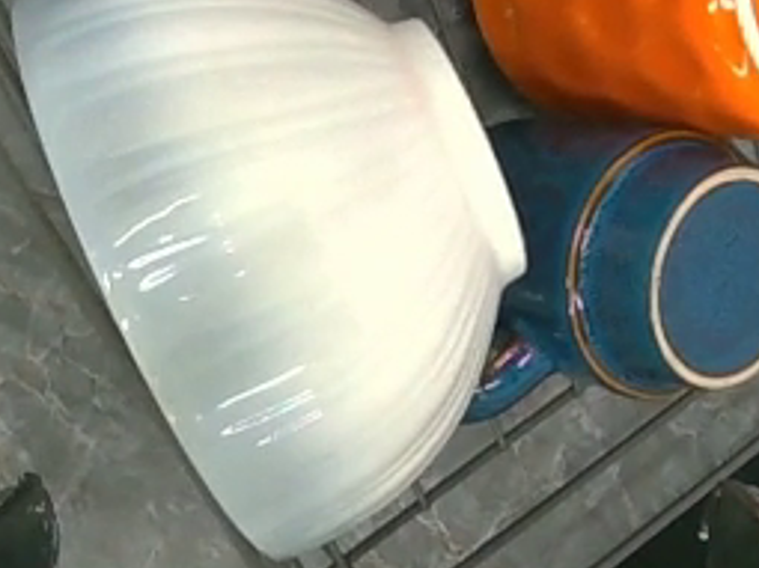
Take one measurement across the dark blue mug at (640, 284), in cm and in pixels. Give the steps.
Physical span ≈ 6.0 cm
Edges: (630, 394), (655, 133)
Span in pixels = √((655 - 630)² + (394 - 133)²) = 262 px
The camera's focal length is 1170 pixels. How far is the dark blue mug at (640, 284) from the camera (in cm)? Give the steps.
Depth = focal length × physical span / span in pixels = 1170 × 6.0 / 262 = 26.8 cm
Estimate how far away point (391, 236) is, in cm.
18.9
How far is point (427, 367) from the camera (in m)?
0.198
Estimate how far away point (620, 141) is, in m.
0.265
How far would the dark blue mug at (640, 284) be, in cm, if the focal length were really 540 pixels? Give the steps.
Depth = focal length × physical span / span in pixels = 540 × 6.0 / 262 = 12.4 cm
